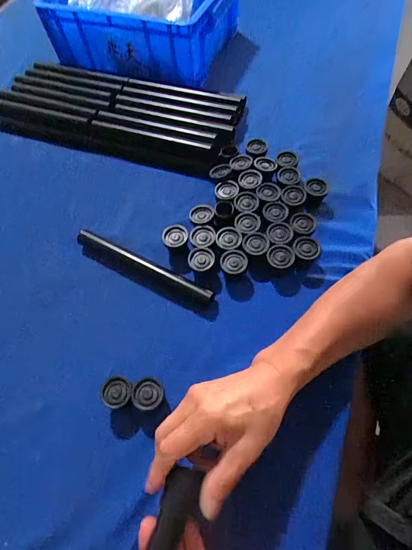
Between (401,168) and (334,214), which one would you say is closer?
(334,214)

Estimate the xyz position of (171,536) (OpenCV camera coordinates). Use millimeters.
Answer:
(-28, 218, 283)

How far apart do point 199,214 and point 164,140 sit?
15.9 cm

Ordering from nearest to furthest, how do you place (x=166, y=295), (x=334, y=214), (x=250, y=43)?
(x=166, y=295) → (x=334, y=214) → (x=250, y=43)

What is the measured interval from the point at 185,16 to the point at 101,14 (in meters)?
0.148

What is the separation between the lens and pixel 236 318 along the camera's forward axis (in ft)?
1.481

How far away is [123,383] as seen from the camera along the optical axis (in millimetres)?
383

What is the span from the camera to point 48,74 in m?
0.637

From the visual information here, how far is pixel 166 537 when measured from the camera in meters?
0.281

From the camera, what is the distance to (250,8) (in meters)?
0.603

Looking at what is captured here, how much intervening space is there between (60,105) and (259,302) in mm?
491

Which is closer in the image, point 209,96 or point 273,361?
point 273,361

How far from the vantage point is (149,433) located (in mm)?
384

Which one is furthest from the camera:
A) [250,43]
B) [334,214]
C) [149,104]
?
[250,43]

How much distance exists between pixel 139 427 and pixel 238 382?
141mm

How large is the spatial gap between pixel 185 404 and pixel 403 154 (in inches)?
50.67

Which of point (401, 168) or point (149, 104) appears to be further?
point (401, 168)

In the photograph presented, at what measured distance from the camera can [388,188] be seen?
134.3 cm

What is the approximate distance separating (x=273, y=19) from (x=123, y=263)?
574mm

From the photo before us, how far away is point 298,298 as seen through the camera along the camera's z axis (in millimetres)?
454

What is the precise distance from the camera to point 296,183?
0.498 m

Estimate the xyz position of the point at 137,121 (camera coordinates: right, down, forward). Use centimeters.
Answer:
(-11.6, -26.1, 56.9)

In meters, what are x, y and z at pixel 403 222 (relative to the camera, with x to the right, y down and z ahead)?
(0.817, -0.216, 1.409)
